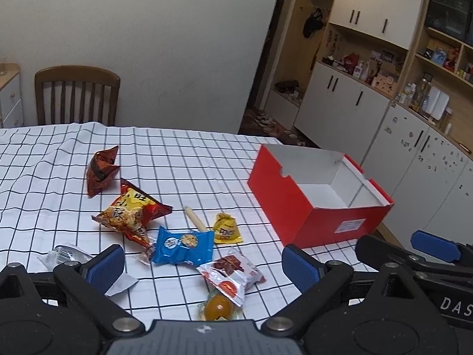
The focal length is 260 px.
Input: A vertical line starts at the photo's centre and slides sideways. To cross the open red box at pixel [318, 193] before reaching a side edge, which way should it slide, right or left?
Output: right
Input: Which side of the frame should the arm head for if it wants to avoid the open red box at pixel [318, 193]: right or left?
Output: left
